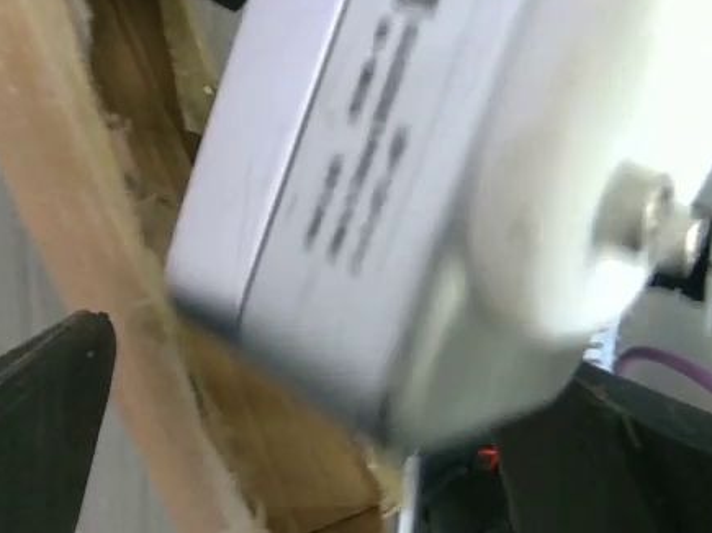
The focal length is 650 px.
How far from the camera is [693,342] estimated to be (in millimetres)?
425

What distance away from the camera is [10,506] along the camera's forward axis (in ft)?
0.311

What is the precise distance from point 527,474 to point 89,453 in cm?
8.7

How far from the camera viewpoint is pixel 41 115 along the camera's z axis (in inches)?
5.70

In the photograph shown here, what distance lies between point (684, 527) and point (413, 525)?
380mm

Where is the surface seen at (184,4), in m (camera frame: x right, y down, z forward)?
(-0.045, -0.069, 0.163)

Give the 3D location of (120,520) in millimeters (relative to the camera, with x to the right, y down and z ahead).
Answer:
(-147, 158, 393)

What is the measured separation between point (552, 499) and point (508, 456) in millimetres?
23

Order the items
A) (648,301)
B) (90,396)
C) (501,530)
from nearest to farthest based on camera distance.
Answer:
(90,396)
(501,530)
(648,301)

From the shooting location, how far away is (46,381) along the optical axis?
10.7 cm

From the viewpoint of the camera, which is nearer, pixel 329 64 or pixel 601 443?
pixel 329 64

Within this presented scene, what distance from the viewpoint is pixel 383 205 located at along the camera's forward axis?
5.5cm

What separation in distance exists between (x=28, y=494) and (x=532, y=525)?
0.287 ft

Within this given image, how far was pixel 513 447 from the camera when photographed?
13.2cm

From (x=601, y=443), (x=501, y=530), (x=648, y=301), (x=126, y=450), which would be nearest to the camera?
(x=601, y=443)

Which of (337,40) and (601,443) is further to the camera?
(601,443)

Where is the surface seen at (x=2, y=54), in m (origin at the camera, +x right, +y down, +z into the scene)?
(-0.084, -0.051, 0.145)

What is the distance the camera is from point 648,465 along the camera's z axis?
0.265ft

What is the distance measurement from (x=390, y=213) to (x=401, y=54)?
0.013m

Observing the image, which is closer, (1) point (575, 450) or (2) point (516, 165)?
(2) point (516, 165)

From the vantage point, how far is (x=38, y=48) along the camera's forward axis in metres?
0.137

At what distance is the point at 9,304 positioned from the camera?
1.159 feet
